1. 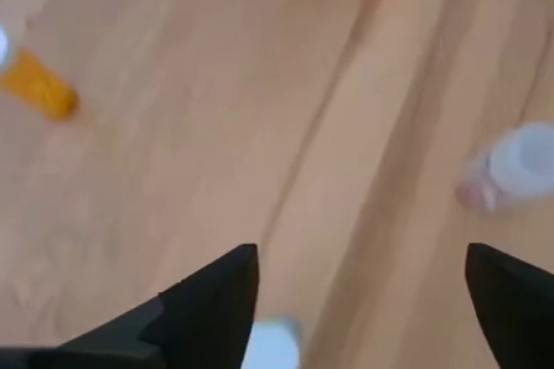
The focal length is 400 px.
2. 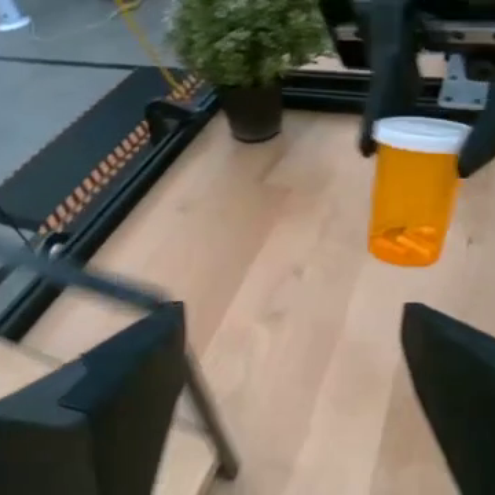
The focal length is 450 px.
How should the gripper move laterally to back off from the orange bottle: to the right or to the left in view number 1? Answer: Right.
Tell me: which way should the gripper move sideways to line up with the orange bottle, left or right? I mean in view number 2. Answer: Right.
